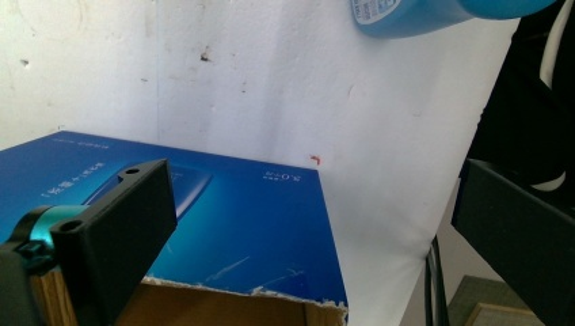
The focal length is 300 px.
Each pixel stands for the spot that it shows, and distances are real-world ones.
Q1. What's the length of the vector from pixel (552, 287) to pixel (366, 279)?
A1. 294 mm.

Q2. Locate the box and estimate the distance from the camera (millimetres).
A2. (238, 218), 187 mm

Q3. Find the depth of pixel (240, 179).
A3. 238 mm.

